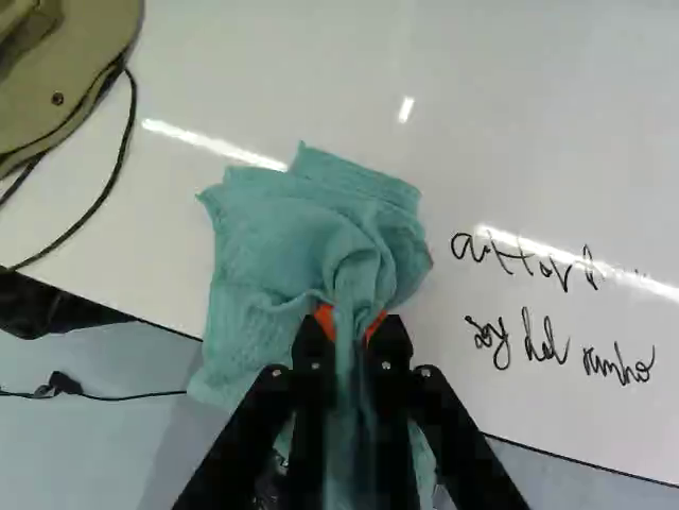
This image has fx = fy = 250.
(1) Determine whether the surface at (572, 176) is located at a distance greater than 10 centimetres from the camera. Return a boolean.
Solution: true
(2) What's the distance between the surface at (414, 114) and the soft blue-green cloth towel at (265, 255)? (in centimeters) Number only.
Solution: 19.2
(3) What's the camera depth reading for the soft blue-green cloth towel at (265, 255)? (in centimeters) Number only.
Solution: 17.7
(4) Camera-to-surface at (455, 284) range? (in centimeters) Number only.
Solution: 21.1
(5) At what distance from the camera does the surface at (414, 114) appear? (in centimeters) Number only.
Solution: 23.9
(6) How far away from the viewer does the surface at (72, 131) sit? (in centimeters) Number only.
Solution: 23.5
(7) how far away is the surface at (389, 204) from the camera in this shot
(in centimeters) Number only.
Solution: 17.7
